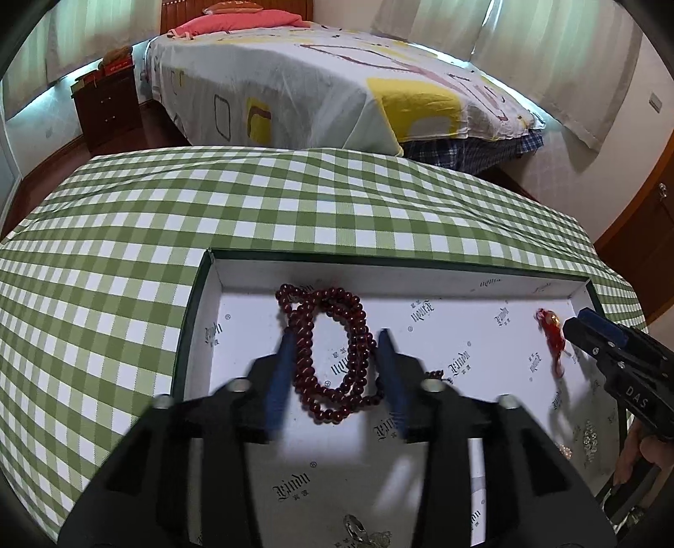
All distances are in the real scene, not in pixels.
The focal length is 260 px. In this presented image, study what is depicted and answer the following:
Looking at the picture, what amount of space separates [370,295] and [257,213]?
0.103 meters

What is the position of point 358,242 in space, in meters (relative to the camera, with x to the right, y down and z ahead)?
(0.015, -0.021, 0.183)

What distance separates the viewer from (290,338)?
0.118 metres

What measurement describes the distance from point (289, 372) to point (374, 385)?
0.055m

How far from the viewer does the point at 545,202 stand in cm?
118.0

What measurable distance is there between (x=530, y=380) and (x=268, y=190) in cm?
25.7

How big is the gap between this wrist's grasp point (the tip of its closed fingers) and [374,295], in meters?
0.040

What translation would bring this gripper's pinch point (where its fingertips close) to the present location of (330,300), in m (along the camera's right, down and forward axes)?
(-0.004, -0.019, 0.015)

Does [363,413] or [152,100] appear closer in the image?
[363,413]

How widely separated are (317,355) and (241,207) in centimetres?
12.6

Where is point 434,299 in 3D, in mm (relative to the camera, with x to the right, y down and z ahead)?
(64, 19, 165)

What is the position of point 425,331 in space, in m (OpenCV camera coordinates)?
(0.054, 0.036, 0.152)

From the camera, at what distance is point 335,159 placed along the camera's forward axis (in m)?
0.256

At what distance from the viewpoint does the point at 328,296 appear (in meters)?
0.144

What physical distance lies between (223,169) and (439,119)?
32.3cm

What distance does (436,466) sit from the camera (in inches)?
1.76

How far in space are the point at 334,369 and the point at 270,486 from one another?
0.237ft

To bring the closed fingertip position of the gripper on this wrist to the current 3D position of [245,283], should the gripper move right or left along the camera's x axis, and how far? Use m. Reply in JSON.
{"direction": "left", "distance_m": 0.051}

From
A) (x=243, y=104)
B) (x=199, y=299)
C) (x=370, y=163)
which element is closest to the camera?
(x=199, y=299)

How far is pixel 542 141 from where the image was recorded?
3.106 ft

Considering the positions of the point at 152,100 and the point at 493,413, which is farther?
the point at 152,100

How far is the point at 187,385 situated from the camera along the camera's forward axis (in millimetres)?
90

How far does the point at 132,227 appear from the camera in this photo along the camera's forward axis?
15.6cm

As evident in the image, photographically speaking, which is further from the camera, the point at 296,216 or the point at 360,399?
the point at 296,216

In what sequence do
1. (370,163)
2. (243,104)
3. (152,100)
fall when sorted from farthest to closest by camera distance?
(152,100) → (243,104) → (370,163)

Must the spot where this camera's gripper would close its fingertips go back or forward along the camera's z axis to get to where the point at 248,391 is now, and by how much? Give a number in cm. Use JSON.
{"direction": "back", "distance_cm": 5.7}

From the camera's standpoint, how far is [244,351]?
12.7 centimetres
